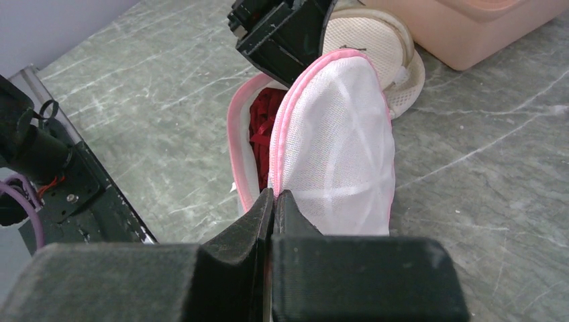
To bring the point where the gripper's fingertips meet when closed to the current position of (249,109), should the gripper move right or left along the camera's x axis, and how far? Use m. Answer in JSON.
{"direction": "left", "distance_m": 0.031}

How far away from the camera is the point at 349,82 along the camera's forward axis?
0.164 m

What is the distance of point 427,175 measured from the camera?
0.327 metres

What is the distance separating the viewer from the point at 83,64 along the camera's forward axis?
55.2cm

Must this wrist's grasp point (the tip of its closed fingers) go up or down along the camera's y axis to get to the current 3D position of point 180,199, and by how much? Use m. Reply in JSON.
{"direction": "down", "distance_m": 0.032}

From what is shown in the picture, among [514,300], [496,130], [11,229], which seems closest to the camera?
[514,300]

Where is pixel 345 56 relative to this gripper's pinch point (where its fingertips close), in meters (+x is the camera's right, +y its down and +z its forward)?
(0.038, -0.079, 0.019)

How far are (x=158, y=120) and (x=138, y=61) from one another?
0.524 ft

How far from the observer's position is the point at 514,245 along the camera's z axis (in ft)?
0.914

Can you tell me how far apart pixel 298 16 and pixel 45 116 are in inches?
20.24

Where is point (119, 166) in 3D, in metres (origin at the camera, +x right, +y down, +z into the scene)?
(-0.245, 0.010, 0.415)

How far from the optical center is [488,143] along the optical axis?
332 mm

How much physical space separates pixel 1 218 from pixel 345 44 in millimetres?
525

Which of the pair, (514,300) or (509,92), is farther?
(509,92)

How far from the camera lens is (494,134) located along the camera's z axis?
1.102ft

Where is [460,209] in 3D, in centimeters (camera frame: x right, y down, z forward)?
(17.9, 5.2, 30.3)

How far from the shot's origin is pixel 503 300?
259 millimetres

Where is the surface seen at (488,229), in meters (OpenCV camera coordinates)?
(0.199, 0.070, 0.290)

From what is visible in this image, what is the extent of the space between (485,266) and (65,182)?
1.720ft

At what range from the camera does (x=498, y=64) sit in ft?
1.252

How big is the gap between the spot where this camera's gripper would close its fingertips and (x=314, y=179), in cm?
2.0

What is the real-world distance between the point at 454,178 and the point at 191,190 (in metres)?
0.314

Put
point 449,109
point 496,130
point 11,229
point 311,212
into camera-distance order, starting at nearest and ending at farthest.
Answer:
point 311,212
point 496,130
point 449,109
point 11,229

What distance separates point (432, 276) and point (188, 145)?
16.19 inches

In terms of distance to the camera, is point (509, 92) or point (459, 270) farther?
point (509, 92)

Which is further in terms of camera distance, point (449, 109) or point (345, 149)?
point (449, 109)

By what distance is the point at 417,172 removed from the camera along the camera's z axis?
1.088 ft
